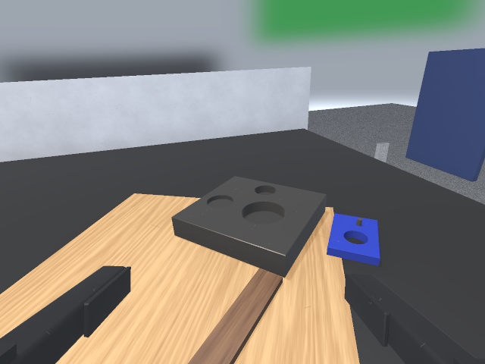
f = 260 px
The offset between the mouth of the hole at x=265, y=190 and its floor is 1.0cm.
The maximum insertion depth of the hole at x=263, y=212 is 1.3cm.
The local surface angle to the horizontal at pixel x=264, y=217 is 0°.
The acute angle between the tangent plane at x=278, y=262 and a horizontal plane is 90°.
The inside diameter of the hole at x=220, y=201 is 3.3cm.
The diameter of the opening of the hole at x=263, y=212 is 4.9cm.
